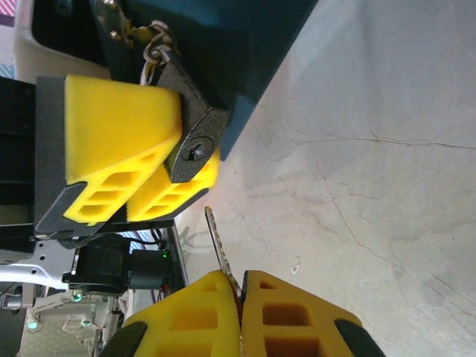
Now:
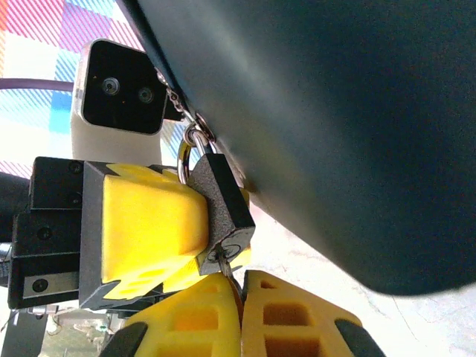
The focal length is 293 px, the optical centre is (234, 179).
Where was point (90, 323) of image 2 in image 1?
[76, 321]
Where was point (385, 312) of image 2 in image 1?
[332, 227]
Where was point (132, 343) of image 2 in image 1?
on the gripper
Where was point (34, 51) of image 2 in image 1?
out of view
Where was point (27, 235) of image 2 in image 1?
out of view
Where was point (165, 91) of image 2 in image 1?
out of view
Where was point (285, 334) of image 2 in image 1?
on the gripper
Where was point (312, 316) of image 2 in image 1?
on the gripper
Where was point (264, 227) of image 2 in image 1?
[225, 181]
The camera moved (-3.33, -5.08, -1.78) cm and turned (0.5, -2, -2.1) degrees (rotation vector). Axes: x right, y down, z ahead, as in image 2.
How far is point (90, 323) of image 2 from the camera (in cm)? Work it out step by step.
In image 1: (76, 321)
Lens distortion: small
With the camera's turn undone = (76, 321) rotated by (-0.5, 2, 2.1) degrees = (83, 316)
Disparity in x = 83 - 90 = -7 px, too small to triangulate
Depth by eye: about 134.6 cm
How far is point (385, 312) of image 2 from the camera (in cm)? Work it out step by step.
In image 1: (332, 227)
Lens distortion: small
With the camera's turn undone = (332, 227) rotated by (-0.5, 2, 2.1) degrees = (342, 234)
Disparity in y = 234 - 312 = -78 px
Pixels from centre = 234 - 179 = 55 px
Depth = (focal length * move down - pixels from centre * move ahead) / disparity = (293 * (-5.08) - 55 * (-1.78)) / (-78) = (-1488.44 - (-97.9)) / (-78) = -1390.54 / (-78) = 17.8 cm
